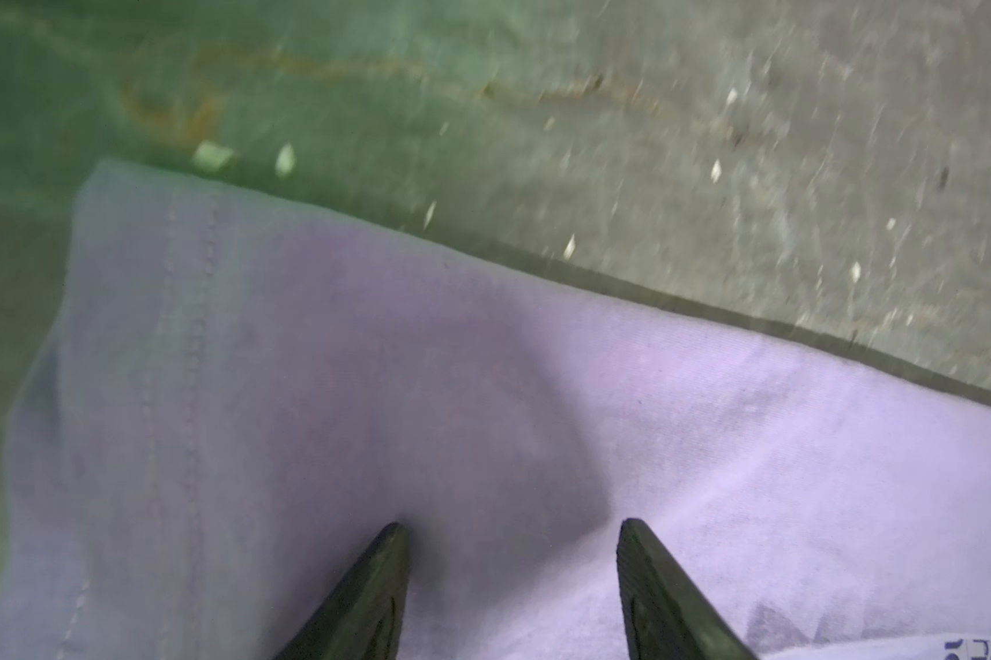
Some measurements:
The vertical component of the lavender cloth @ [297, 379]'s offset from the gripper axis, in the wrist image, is 4 cm up.
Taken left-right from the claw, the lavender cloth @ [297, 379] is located 5 cm left.
